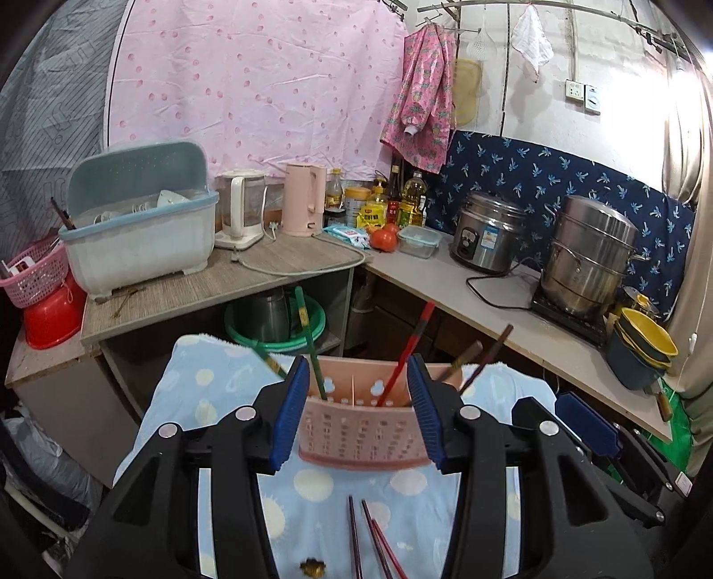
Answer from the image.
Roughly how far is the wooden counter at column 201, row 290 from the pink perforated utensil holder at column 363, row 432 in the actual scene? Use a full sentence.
The 3D distance between the wooden counter at column 201, row 290 and the pink perforated utensil holder at column 363, row 432 comes to 46.5 cm.
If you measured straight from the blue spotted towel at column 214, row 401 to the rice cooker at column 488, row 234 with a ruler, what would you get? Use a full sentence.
As the crow flies, the blue spotted towel at column 214, row 401 to the rice cooker at column 488, row 234 is 87.9 cm.
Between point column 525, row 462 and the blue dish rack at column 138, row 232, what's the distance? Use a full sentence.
Measured point to point, point column 525, row 462 and the blue dish rack at column 138, row 232 are 63.9 cm apart.
